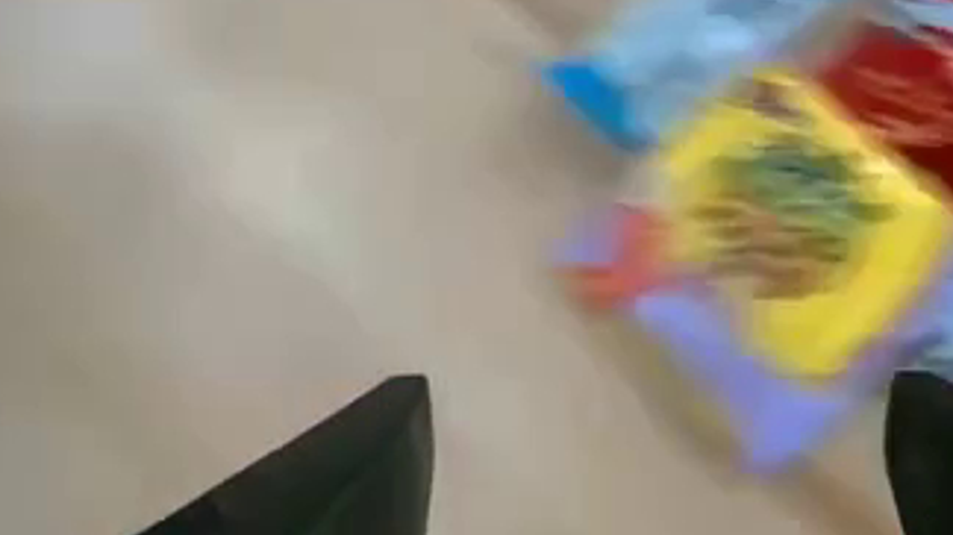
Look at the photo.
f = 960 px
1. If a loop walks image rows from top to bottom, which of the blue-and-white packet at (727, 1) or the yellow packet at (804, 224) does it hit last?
the yellow packet
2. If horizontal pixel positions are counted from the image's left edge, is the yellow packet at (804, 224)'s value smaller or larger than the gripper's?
larger
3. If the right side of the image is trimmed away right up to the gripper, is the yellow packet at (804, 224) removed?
yes
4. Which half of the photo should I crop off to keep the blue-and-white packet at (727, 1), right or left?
left
